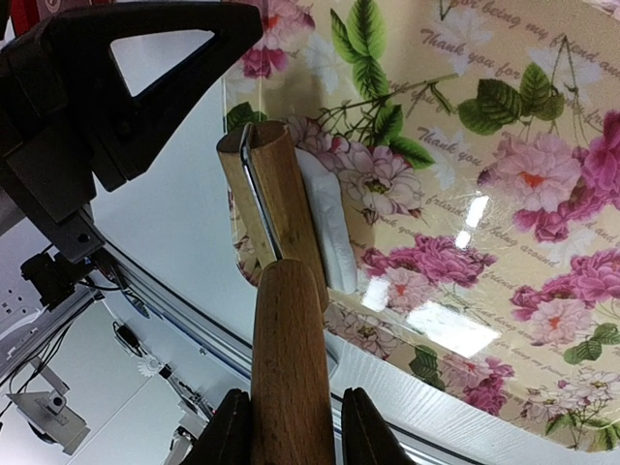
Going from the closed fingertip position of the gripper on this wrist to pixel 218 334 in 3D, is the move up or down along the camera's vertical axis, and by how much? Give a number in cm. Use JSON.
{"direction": "down", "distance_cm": 6.4}

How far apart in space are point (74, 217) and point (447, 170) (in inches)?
4.97

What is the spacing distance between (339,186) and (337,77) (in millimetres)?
49

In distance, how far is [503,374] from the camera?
16.1 cm

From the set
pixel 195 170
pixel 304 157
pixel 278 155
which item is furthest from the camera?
pixel 195 170

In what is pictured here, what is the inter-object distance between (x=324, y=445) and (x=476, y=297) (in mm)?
104

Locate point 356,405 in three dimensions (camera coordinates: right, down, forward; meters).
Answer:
(0.014, 0.046, 0.080)

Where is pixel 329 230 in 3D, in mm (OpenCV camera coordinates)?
(12, -2, 148)

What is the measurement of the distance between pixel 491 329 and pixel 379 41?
14.3 cm

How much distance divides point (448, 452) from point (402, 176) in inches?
11.45

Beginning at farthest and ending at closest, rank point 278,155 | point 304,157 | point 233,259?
1. point 233,259
2. point 304,157
3. point 278,155

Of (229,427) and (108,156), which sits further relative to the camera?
(108,156)

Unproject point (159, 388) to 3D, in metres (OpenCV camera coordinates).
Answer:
(-0.772, 0.836, 1.554)

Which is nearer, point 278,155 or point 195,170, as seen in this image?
point 278,155

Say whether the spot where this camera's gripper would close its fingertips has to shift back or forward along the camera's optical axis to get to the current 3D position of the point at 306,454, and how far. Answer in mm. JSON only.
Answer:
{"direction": "back", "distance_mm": 22}

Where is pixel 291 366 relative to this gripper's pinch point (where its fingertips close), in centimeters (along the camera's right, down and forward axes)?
(-0.6, -1.2, -0.1)

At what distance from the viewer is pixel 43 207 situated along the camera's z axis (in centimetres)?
7.3

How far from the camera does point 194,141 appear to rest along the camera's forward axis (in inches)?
7.52

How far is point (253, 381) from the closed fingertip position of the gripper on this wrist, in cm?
1.8

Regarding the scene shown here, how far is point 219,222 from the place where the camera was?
8.98 inches

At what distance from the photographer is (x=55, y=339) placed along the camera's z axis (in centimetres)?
64.0

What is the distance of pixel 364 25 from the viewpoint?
0.325 feet

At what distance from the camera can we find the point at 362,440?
0.217 ft

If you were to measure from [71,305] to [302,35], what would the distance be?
0.824 m

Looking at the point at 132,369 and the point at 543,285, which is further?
the point at 132,369

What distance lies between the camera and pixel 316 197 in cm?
14.0

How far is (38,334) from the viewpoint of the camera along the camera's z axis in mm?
592
